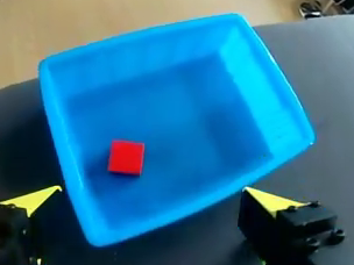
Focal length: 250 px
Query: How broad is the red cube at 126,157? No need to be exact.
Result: Approximately 30 millimeters
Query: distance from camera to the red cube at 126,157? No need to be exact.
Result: Approximately 215 millimeters
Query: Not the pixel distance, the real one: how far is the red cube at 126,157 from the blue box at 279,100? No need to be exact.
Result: Approximately 167 millimeters
